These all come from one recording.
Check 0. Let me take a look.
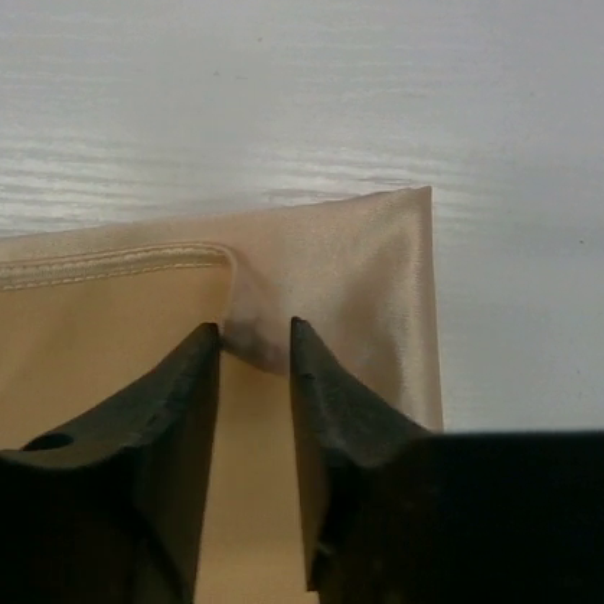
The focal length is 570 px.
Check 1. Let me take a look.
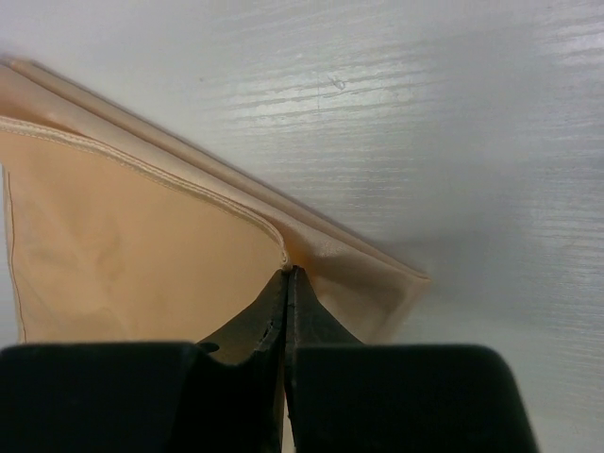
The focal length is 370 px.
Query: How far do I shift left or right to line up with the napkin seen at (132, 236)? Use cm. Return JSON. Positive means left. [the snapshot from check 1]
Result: {"left_cm": 8.8}
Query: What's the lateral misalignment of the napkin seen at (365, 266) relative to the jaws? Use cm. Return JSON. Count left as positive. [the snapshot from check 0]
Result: {"left_cm": -3.4}
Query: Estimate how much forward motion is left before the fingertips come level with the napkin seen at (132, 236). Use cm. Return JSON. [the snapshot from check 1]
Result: {"estimate_cm": 4.6}
